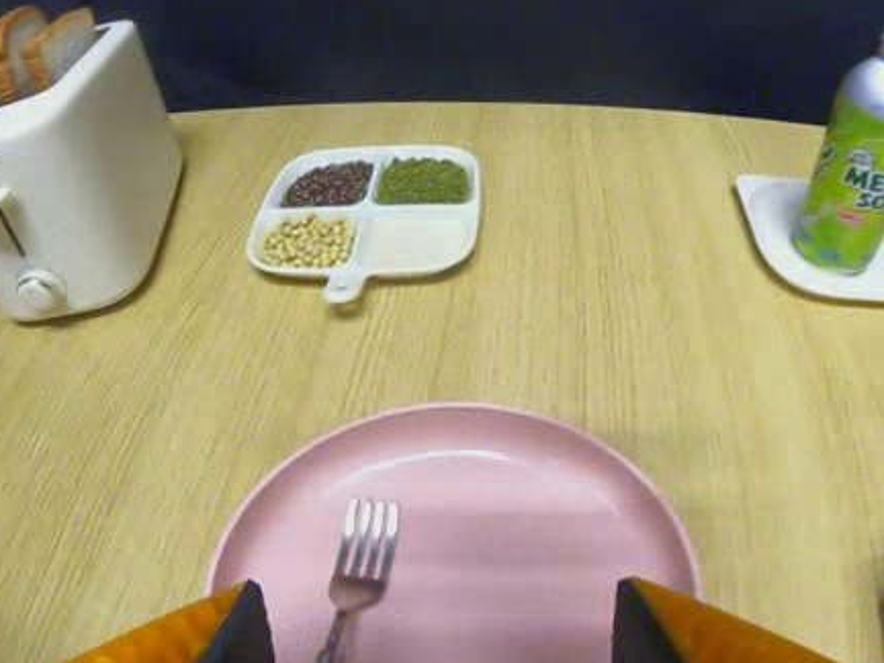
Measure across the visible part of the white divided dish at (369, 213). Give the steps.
Real size ≈ 15.9 cm
Edges: (251, 231), (479, 218)
Size in the image = √((479 - 251)² + (231 - 218)²) = 228 px
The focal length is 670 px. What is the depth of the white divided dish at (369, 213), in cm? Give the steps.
Distance from the camera = focal length × real size / size in the image = 670 × 15.9 / 228 = 46.7 cm
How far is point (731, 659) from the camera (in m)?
0.100
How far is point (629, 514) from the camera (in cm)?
28.2
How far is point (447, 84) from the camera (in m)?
0.693
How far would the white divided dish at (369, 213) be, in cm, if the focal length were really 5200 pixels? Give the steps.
Distance from the camera = focal length × real size / size in the image = 5200 × 15.9 / 228 = 362.6 cm
